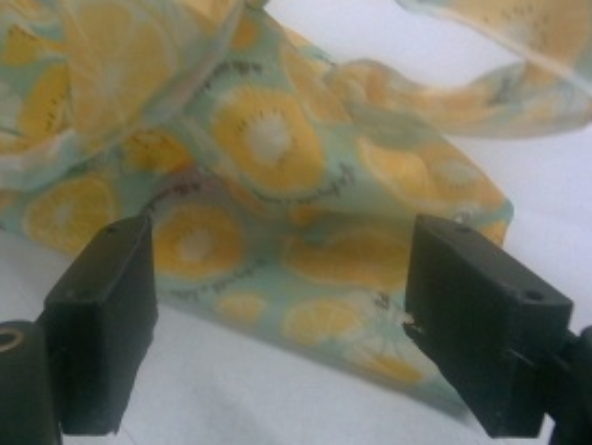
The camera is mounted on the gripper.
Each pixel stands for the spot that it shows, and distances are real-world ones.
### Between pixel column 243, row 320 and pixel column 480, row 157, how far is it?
6.8 inches

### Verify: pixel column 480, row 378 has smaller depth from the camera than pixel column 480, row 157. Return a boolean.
true

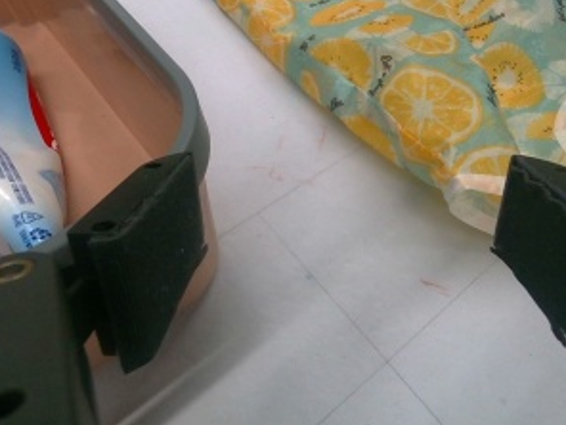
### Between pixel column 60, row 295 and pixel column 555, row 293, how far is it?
3.6 inches

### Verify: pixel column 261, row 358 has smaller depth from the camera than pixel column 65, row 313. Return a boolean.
false

